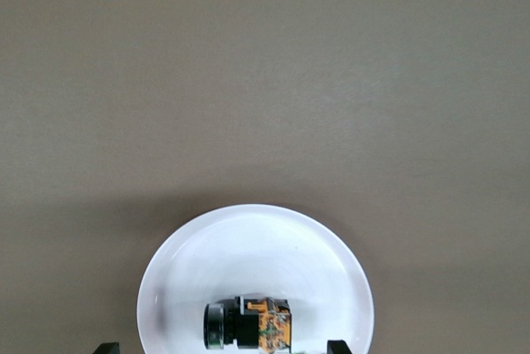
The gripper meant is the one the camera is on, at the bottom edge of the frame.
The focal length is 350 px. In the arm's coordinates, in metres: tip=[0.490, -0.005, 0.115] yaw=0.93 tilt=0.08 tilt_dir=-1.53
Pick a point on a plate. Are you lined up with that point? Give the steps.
Plate: at (249, 250)
Where the gripper would land: (240, 269)
Error right in the picture ≈ 0.007 m
Error up in the picture ≈ 0.015 m
Picture right, in the arm's axes = (cos(yaw), sin(yaw)) = (cos(0.93), sin(0.93)) = (0.598, 0.802)
Picture up, in the arm's axes = (-sin(yaw), cos(yaw)) = (-0.802, 0.598)
Move = error right * picture right + error up * picture up = 0.007 * (0.598, 0.802) + 0.015 * (-0.802, 0.598) = (-0.008, 0.015) m
Target = tip + move = (0.490, -0.005) + (-0.008, 0.015) = (0.482, 0.010) m
Distance to move = sqrt((-0.008)^2 + 0.015^2) = 0.017 m
Lined up (within 0.02 m)? 0.017 < 0.02, so yes
